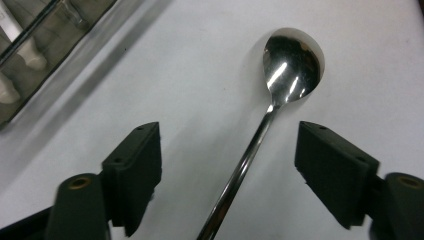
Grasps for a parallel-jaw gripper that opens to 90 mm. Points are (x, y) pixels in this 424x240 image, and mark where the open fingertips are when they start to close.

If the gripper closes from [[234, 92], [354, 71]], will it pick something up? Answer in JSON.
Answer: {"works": true}

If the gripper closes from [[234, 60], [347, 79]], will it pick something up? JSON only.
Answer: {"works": true}

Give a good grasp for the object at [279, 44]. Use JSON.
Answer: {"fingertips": [[257, 22], [323, 105]]}

